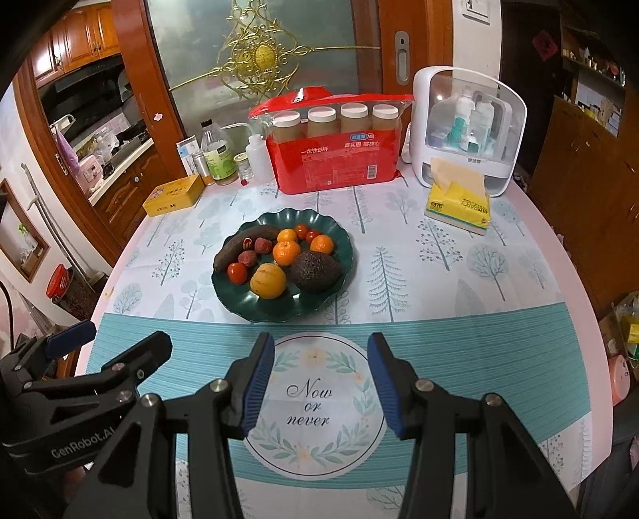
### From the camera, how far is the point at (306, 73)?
Roughly 47.7 cm

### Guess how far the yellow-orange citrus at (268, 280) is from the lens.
Roughly 34.1 cm

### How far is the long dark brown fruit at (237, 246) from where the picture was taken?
Roughly 40.7 cm

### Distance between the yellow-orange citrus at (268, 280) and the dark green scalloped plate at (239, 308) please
Roughly 6.8 cm

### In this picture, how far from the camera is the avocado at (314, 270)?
Roughly 34.2 cm

